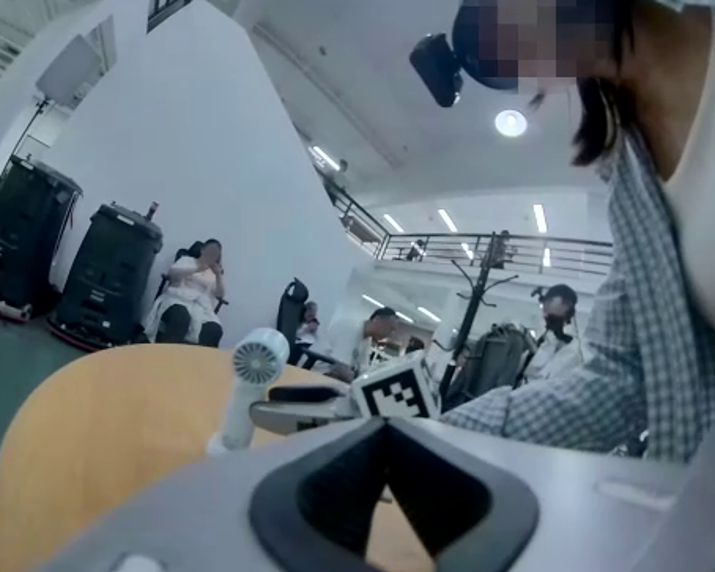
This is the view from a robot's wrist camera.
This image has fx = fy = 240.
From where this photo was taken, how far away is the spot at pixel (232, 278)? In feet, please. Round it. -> 8
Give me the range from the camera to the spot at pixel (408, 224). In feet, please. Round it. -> 25
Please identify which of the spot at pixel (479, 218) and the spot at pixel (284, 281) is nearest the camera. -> spot at pixel (284, 281)
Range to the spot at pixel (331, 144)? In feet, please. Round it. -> 21
